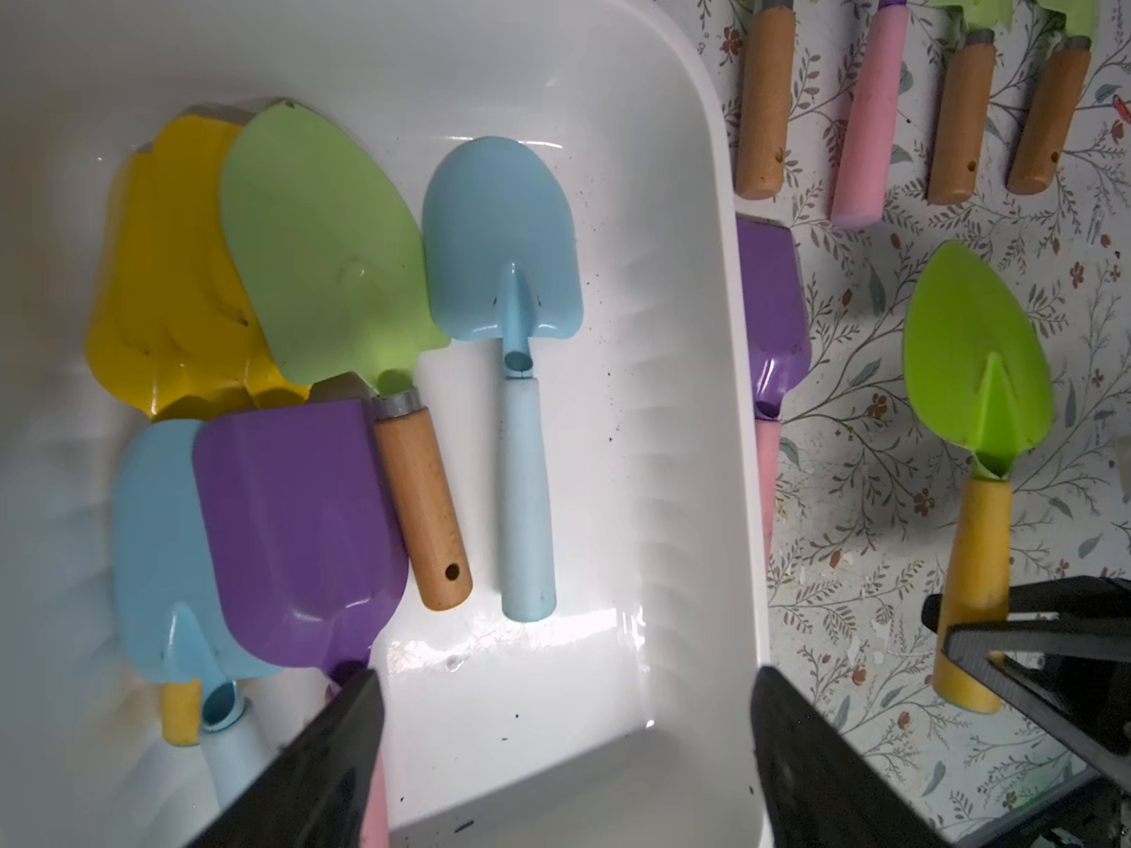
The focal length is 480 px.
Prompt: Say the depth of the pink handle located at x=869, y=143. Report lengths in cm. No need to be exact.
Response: ~25cm

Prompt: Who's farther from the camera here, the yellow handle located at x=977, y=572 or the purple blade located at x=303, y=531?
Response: the yellow handle

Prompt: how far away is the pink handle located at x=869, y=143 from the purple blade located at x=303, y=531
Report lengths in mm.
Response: ~321mm

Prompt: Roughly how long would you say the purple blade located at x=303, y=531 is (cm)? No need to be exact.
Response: ~9cm

